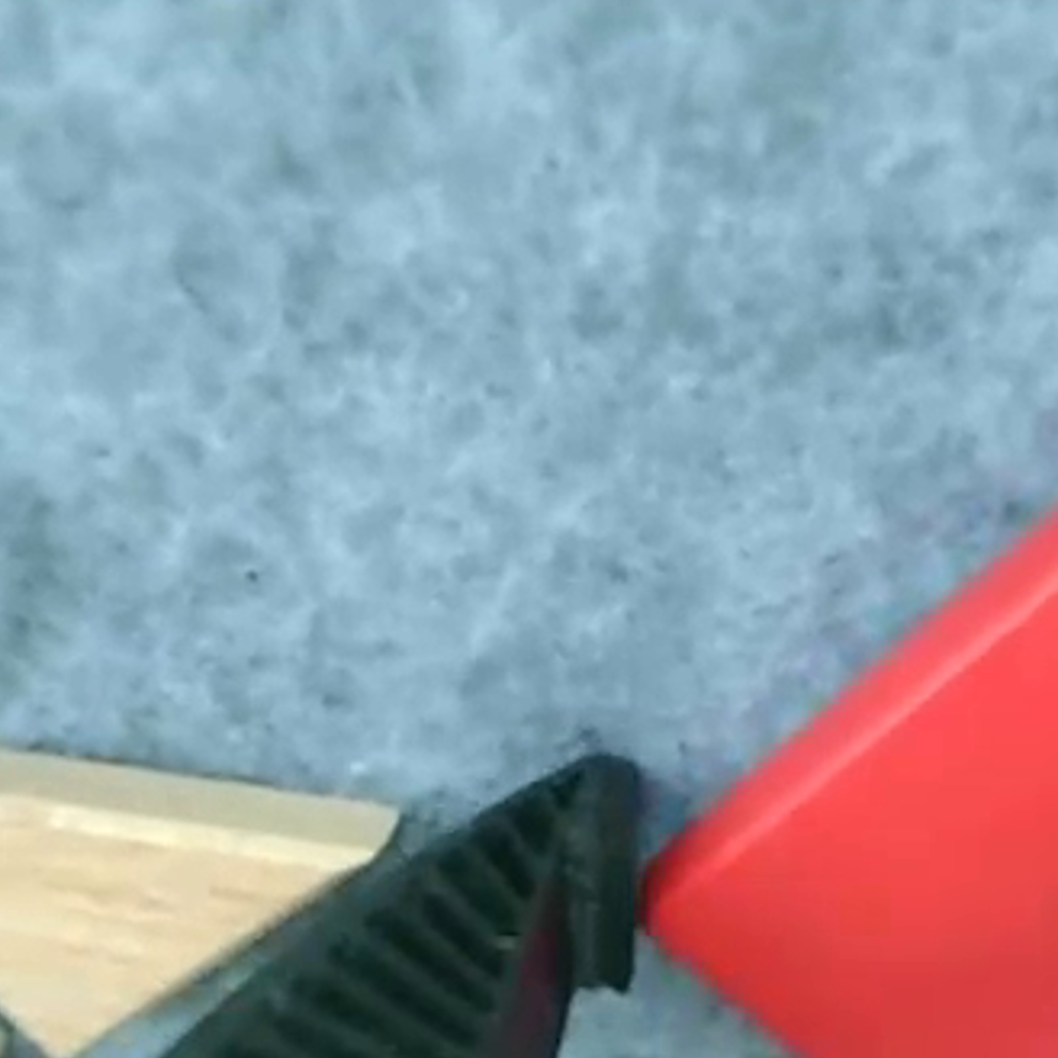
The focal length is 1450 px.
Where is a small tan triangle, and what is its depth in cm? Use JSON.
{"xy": [82, 885], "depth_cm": 11.1}
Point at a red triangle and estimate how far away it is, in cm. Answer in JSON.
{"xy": [995, 892], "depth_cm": 10.7}
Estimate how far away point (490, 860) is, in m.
0.10
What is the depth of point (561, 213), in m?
0.10
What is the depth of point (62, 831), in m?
0.11
